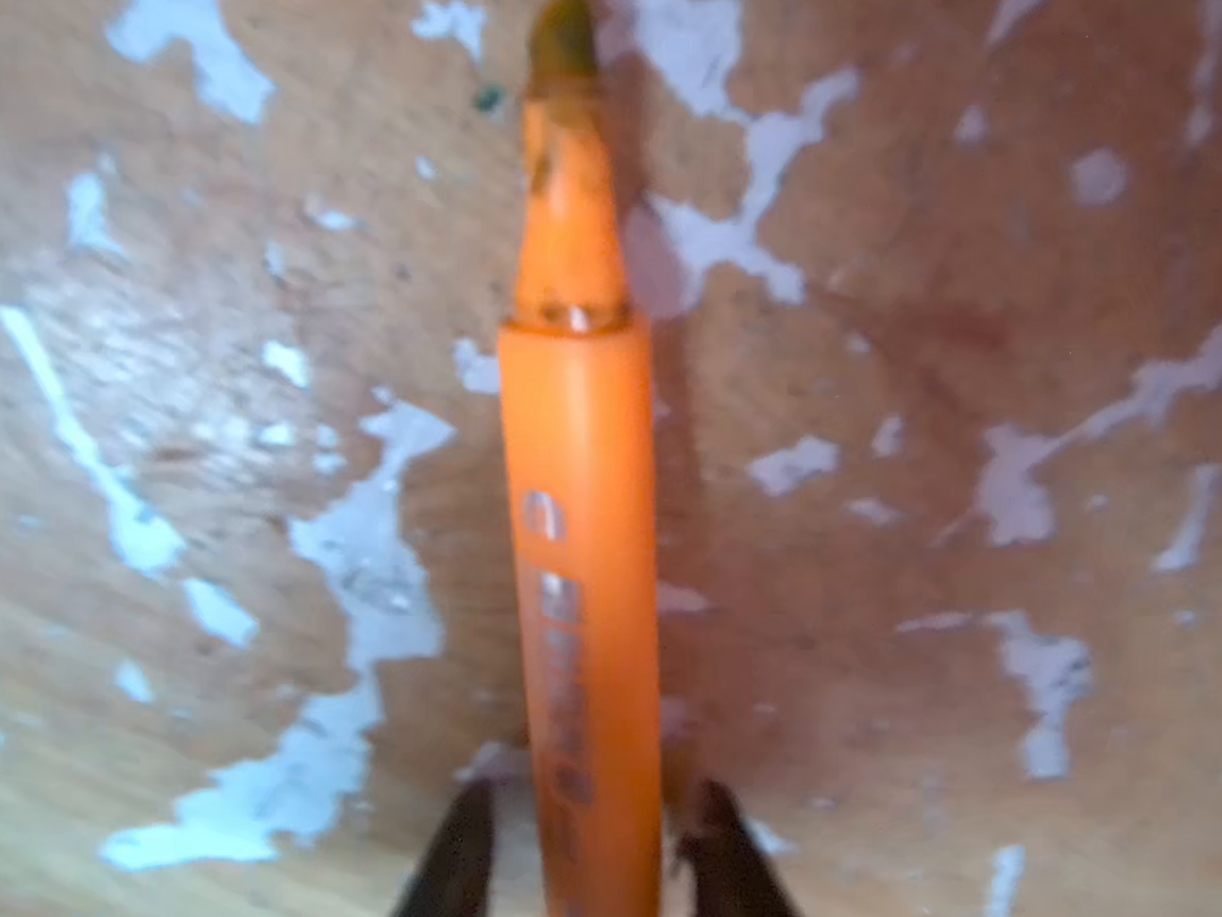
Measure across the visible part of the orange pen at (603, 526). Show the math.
Actual span ≈ 1.5 cm
Edge pixels: (512, 532), (655, 523)
Span in pixels = √((655 - 512)² + (532 - 523)²) = 143 px
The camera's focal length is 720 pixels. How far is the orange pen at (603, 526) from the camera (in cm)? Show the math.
Depth = focal length × actual span / span in pixels = 720 × 1.5 / 143 = 7.6 cm
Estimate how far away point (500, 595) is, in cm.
8.7
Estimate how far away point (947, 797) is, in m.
0.106
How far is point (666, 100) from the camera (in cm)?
7.1
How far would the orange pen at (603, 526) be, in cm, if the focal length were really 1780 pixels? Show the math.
Depth = focal length × actual span / span in pixels = 1780 × 1.5 / 143 = 18.7 cm
